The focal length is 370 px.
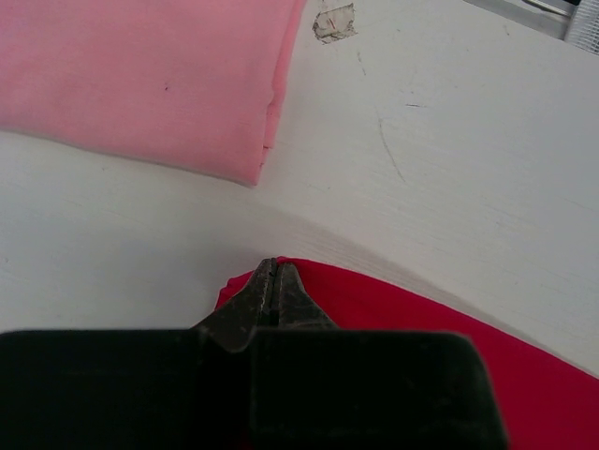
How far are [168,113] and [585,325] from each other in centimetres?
25.9

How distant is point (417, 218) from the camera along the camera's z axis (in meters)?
0.21

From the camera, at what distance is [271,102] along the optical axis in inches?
7.43

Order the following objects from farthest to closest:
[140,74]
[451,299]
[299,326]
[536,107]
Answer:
1. [536,107]
2. [451,299]
3. [140,74]
4. [299,326]

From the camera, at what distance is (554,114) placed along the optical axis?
0.746 feet

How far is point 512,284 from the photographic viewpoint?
0.21 m

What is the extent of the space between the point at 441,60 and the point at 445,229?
0.347ft

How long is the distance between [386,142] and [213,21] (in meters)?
0.12

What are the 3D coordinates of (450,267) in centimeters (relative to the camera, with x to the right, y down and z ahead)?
(9.0, 2.2, 20.9)

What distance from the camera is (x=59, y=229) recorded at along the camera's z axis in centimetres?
19.6

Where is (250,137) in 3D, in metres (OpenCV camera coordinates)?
(-0.021, -0.045, 0.183)

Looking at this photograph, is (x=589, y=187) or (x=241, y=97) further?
(x=589, y=187)

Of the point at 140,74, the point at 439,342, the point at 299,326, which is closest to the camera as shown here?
the point at 439,342

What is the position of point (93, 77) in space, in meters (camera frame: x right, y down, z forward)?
(-0.099, -0.075, 0.180)

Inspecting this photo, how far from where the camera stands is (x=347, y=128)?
8.49 inches

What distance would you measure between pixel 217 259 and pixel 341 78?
12.9 centimetres

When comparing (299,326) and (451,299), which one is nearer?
(299,326)

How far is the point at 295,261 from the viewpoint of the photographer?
0.20 m

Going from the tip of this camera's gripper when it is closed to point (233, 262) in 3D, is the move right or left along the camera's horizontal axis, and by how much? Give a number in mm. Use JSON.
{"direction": "left", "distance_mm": 27}

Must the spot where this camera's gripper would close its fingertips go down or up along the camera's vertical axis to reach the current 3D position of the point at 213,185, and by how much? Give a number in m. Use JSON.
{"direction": "up", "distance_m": 0.041}

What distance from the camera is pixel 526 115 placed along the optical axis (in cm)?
22.6

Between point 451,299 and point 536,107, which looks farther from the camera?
point 536,107

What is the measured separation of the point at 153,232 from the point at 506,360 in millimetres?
203

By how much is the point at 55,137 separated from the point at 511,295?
265 mm

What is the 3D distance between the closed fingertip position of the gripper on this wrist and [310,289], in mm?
50

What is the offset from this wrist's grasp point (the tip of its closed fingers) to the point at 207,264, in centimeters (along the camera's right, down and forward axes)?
(-4.1, 0.3, 4.9)

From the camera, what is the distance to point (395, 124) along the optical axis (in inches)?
8.60
